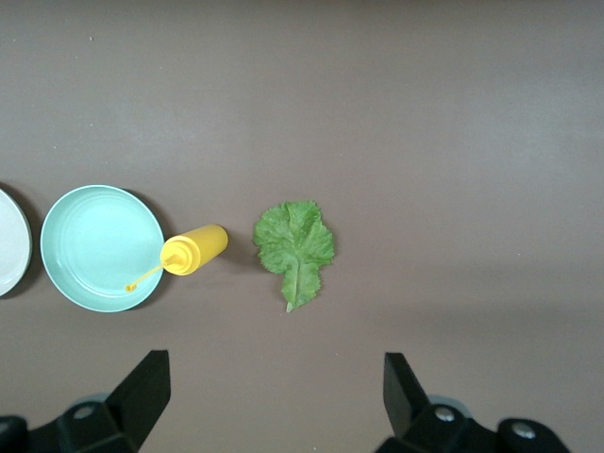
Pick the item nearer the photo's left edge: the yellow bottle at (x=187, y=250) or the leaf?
The yellow bottle
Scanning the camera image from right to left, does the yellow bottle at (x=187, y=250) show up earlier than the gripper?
No
